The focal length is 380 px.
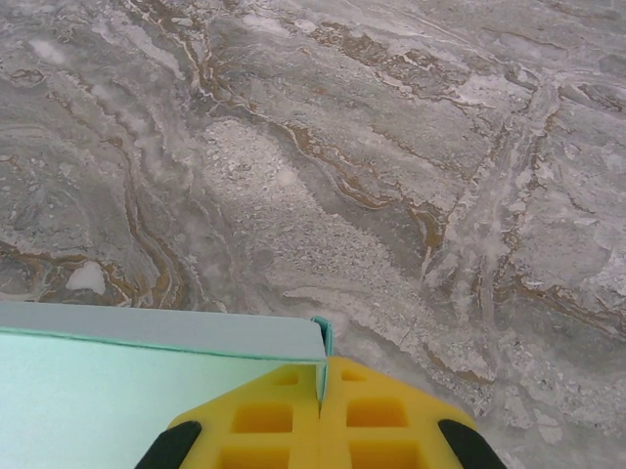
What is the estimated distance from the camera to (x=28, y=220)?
22.3 centimetres

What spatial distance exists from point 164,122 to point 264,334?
211mm

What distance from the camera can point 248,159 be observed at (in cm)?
24.5

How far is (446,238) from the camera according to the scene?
230 mm

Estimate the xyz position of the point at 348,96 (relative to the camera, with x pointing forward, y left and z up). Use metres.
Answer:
(0.268, -0.024, 0.098)

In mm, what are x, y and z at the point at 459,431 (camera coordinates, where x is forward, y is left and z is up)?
(60, -23, -31)

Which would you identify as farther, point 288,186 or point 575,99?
point 575,99

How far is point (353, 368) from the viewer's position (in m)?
0.084

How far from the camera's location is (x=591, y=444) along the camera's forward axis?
0.190m

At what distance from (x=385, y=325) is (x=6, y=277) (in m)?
0.212

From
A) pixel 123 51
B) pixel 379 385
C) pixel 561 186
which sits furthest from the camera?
pixel 123 51

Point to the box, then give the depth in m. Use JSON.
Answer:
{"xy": [118, 391], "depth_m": 0.093}

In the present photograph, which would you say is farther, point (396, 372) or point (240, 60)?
point (240, 60)

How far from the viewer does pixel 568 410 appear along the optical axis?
0.642 ft

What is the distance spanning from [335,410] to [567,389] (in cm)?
19.2

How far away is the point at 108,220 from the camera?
22.5cm

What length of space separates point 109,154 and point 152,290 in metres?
0.097

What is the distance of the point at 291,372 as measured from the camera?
0.084 meters
